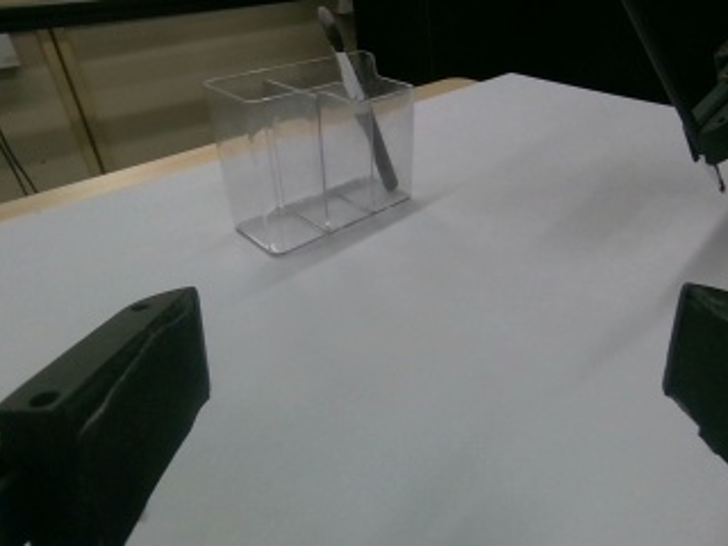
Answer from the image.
<question>In this image, is the black-and-silver pen at <367, 108> over 20 inches away from the camera? Answer yes or no.</question>
<answer>No</answer>
<question>Along the viewing direction, how far away is point <280, 35>? Reply in plain English.</question>
<answer>63.0 inches from the camera.</answer>
<question>Which one is more distant from the lens: point <510, 401> or point <280, 510>? Reply in plain English.</question>
<answer>Probably point <510, 401>.</answer>
<question>Report the depth value at point <251, 396>. Reply in plain English.</question>
<answer>Maybe 8.9 inches.</answer>
<question>Depth reading at point <663, 265>? Reply in plain English.</question>
<answer>11.8 inches, roughly.</answer>
<question>Who is nearer to the camera, point <490, 433> or point <601, 96>? Reply in plain English.</question>
<answer>Point <490, 433>, it seems.</answer>
